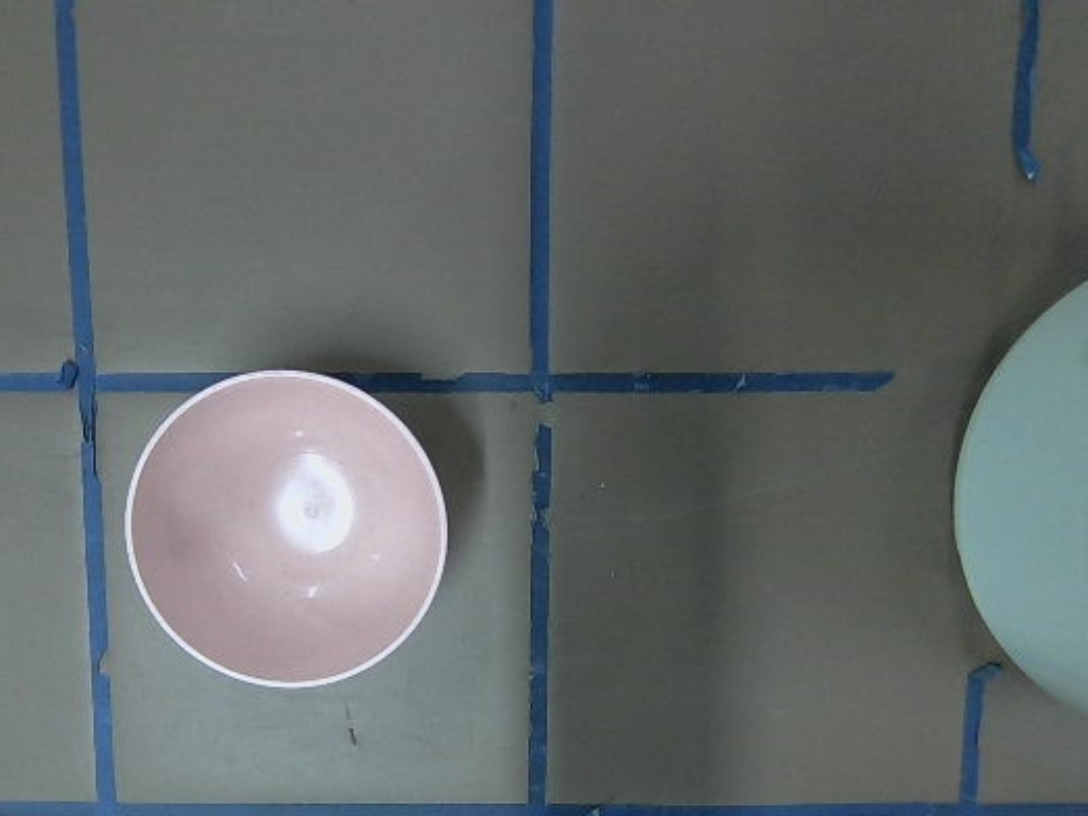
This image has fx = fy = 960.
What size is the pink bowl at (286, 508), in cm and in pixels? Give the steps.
Real size ≈ 15.3 cm
Opposite edges: (125, 528), (446, 528)
Apparent size = 446 − 125 = 321 px
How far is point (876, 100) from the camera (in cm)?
48.8
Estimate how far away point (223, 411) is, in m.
0.47
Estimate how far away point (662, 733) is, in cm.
53.2
